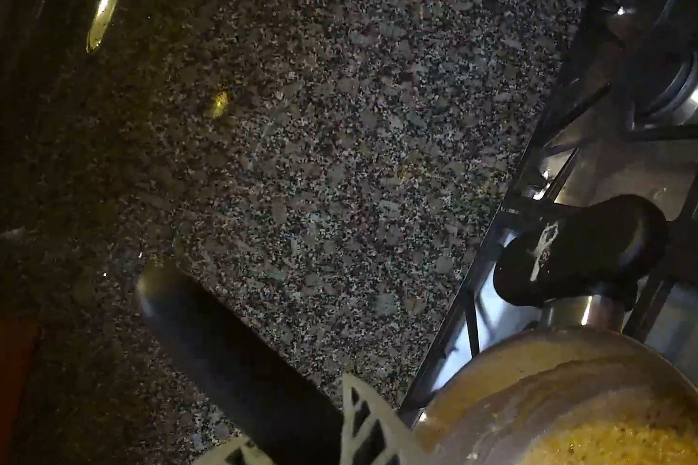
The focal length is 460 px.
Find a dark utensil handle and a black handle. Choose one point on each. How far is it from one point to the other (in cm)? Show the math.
Dark utensil handle: pixel (276, 404), depth ≈ 10.7 cm
Black handle: pixel (596, 250), depth ≈ 15.8 cm
Offset in the image plane ≈ 12.0 cm
Depth offset = 15.8 - 10.7 = 5.1 cm
Straight-line distance = √(offset in the image plane² + depth offset²) = √(12.0² + 5.1²) = 13.0 cm
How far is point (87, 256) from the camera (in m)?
0.52
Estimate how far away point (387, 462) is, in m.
0.09
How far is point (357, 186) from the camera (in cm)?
52.1
